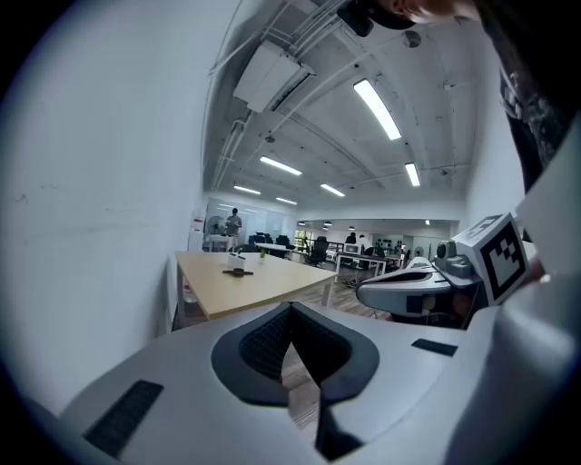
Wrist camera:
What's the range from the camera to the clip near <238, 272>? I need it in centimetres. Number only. 71
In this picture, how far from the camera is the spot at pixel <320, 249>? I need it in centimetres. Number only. 434
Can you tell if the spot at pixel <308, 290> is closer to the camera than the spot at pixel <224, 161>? yep
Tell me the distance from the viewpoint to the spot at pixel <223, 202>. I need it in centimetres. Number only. 504
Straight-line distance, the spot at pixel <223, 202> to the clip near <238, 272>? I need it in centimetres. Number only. 512
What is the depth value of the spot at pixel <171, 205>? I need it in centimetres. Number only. 87
